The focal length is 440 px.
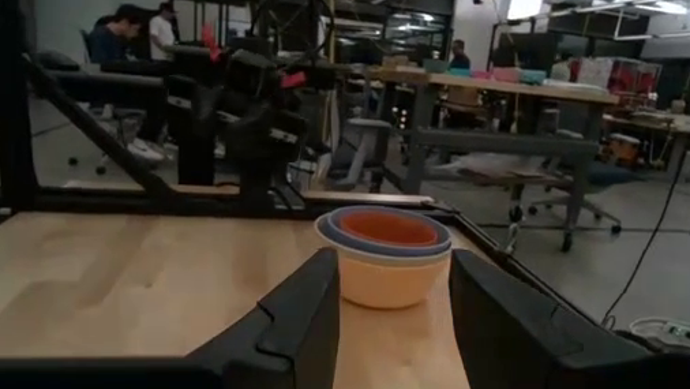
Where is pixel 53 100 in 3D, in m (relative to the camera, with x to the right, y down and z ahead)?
(-0.438, -0.141, 0.663)

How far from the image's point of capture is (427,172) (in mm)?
2803

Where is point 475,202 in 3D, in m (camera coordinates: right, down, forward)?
(1.112, 0.071, 3.791)

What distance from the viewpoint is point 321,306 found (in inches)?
3.06

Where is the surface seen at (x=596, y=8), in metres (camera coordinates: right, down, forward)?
(3.054, -2.251, 5.312)

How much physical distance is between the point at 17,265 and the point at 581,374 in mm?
623

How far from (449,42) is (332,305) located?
5724mm

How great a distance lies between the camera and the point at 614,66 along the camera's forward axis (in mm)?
4751

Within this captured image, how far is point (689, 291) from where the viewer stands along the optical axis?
8.117 ft

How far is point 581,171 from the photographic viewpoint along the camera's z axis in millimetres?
3083

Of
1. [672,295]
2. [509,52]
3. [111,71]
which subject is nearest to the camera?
[111,71]

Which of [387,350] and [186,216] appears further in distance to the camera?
[186,216]

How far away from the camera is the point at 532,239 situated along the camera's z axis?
3.184 m

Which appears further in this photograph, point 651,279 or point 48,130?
point 48,130

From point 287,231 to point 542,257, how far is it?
2.587 meters

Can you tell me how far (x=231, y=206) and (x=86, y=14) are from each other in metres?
5.302

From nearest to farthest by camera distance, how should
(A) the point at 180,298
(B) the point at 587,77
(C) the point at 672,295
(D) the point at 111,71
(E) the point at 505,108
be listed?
(A) the point at 180,298, (D) the point at 111,71, (C) the point at 672,295, (E) the point at 505,108, (B) the point at 587,77

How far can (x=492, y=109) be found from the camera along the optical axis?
2889 millimetres

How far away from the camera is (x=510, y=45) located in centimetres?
426.0

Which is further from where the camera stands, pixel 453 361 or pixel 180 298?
pixel 180 298

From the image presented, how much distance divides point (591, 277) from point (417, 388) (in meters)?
2.635

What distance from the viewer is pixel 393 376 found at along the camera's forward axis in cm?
39.5

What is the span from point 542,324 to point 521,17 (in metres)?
6.149
